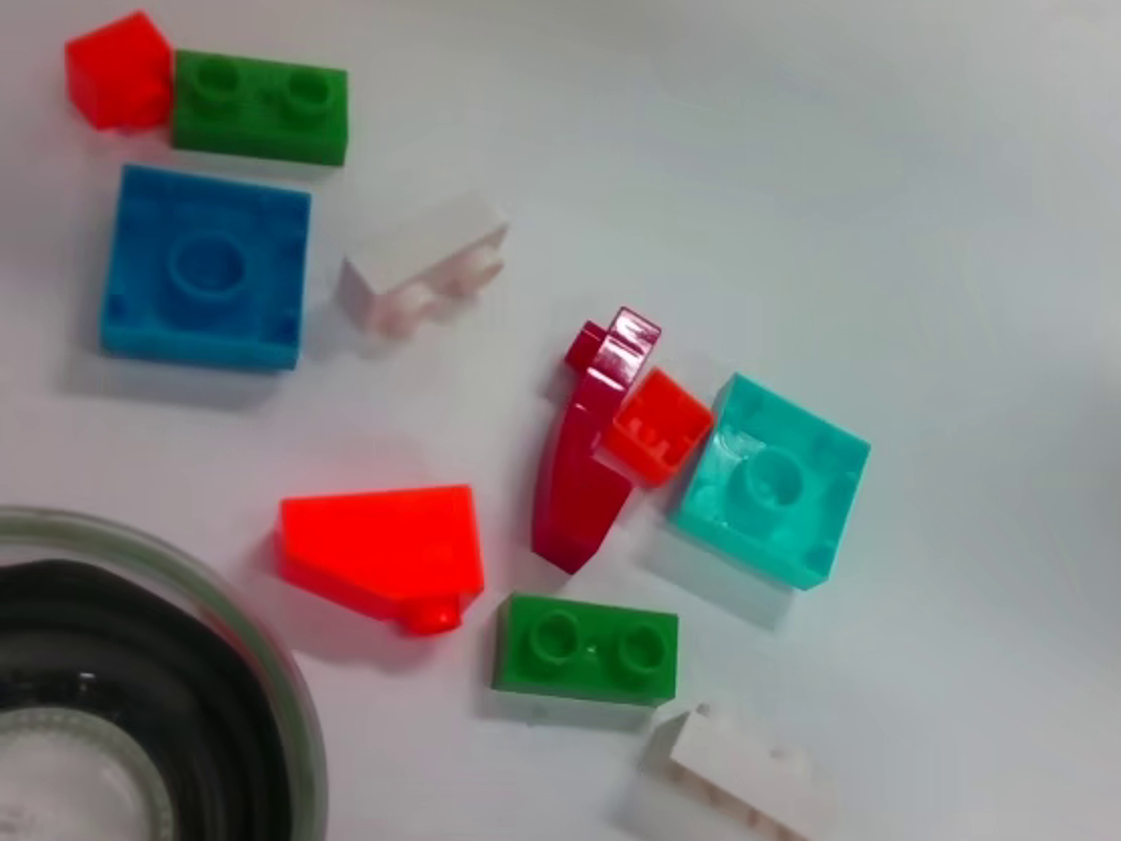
- Turn this photo 90° to the right: does the blue block at (208, 253) end up above or below the white block at (432, 263)?
- above
- To put the green block at (253, 107) dead centre, is aiming the camera a bit more to the left the correct fix?
- yes
- If motion from the blue block at (208, 253)'s position to the white block at (432, 263)'s position continued one more equal step, would it end up to the right or left of the white block at (432, 263)?
- right
- Ranking the objects by how close they appear to the image's bottom edge, closest first, does the green block at (253, 107) rank above the white block at (432, 263)?
- no
